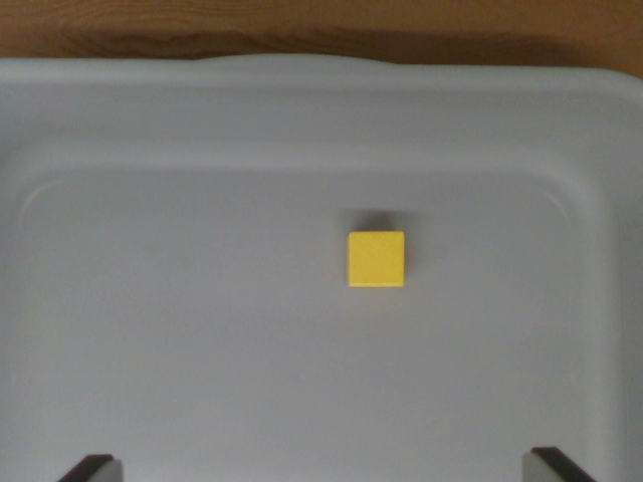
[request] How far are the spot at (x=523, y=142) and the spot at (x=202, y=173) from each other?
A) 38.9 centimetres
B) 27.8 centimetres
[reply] B
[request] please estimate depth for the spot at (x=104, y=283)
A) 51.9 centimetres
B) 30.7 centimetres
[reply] A
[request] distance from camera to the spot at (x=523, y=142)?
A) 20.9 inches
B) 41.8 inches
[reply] A
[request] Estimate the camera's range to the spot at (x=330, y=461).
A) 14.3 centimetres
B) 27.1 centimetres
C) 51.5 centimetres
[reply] C
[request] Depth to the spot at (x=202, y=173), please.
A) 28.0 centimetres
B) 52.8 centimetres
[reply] B
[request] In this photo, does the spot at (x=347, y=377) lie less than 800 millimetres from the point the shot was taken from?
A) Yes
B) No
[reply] A
